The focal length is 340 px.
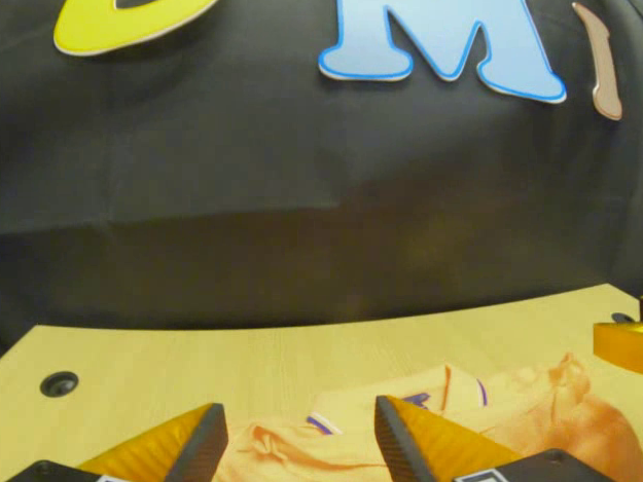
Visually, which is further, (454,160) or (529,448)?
(454,160)

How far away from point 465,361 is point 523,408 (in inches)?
4.56

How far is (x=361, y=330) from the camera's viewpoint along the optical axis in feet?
1.410

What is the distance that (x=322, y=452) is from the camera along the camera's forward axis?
0.226m

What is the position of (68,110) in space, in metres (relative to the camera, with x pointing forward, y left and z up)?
(0.327, 0.358, 0.224)

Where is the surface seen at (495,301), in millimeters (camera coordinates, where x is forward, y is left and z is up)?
(488, -297, -112)

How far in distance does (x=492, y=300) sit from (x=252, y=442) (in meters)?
0.440

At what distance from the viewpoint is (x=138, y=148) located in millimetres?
361

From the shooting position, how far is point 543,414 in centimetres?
22.3

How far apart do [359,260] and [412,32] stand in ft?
1.253

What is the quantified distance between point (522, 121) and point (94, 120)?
0.619m

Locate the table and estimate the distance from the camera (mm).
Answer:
(134, 367), 327 mm

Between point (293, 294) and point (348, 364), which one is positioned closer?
point (348, 364)

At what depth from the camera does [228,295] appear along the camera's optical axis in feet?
1.406

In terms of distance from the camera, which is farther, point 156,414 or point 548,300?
point 548,300

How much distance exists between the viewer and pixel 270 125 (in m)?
0.376

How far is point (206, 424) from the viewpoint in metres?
0.106

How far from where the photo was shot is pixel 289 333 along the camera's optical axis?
0.423 metres
